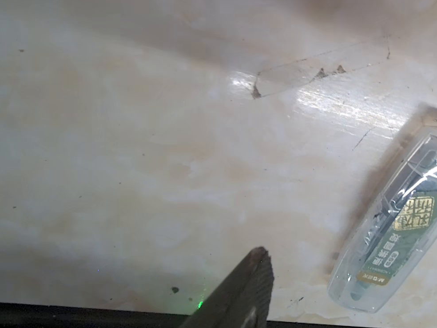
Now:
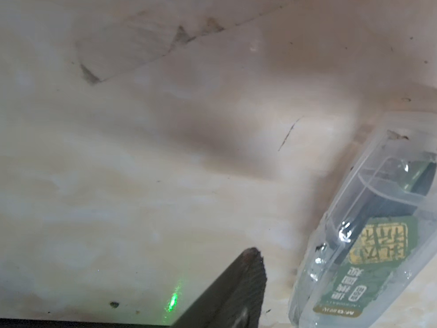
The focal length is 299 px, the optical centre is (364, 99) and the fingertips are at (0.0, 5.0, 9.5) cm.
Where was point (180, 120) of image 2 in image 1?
[298, 126]
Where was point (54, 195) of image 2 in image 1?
[184, 178]
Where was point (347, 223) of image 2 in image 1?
[395, 199]
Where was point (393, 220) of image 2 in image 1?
[427, 194]
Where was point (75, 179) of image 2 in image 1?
[207, 165]
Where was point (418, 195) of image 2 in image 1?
out of view
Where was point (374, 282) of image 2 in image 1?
[404, 248]
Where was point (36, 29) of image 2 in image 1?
[239, 63]
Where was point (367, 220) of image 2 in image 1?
[411, 193]
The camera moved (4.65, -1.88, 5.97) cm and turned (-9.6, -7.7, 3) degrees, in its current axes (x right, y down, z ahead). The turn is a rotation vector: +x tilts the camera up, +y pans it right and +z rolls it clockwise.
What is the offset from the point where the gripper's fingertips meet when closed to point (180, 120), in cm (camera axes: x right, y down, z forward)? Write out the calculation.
Same point in image 1: (298, 126)
Lens distortion: small
Corrected for the turn = (298, 126) rotated by (9.6, 7.7, -3) degrees = (339, 78)
Disparity in x = 339 - 180 = 159 px
Pixels from centre = 339 - 364 = -25 px
Depth = (focal length * move right - pixels from centre * move ahead) / disparity = (299 * 4.65 - (-25) * 5.97) / 159 = (1390.35 - (-149.25)) / 159 = 1539.6 / 159 = 9.7 cm
Right of the camera = (x - centre x) * depth / focal length = (180 - 364) * 9.7 / 299 = -6.0 cm
Down from the camera = (y - centre y) * depth / focal length = (120 - 99) * 9.7 / 299 = 0.7 cm
From the fingertips = (right, down, depth) - fingertips = (-6.0, 0.7, 9.7) - (0.0, 5.0, 9.5) = (-6.0, -4.3, 0.2) cm
Between the fingers? no
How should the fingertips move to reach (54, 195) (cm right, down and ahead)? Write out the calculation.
Same point in image 1: (184, 178)
Lens distortion: small
Corrected for the turn = (184, 178) rotated by (9.6, 7.7, -3) degrees = (242, 130)
Disparity in x = 242 - 54 = 188 px
Pixels from centre = 242 - 364 = -122 px
Depth = (focal length * move right - pixels from centre * move ahead) / disparity = (299 * 4.65 - (-122) * 5.97) / 188 = (1390.35 - (-728.34)) / 188 = 2118.69 / 188 = 11.3 cm
Right of the camera: about -11.8 cm
Down from the camera: about 3.4 cm
From the fingertips = (right, down, depth) - fingertips = (-11.8, 3.4, 11.3) - (0.0, 5.0, 9.5) = (-11.8, -1.6, 1.8) cm
Between the fingers? no
